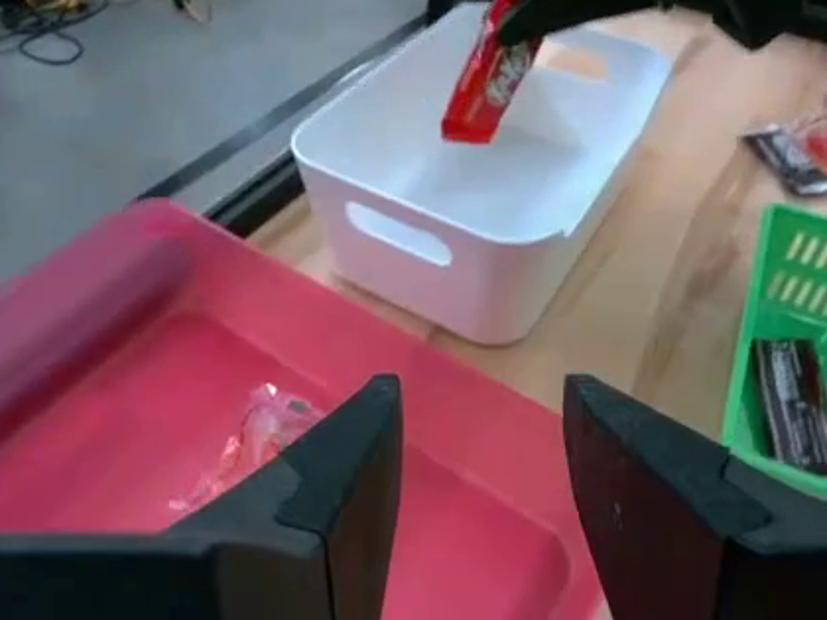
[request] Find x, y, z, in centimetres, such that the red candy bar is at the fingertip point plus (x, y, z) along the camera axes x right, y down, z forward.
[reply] (2.5, -13.2, 21.2)
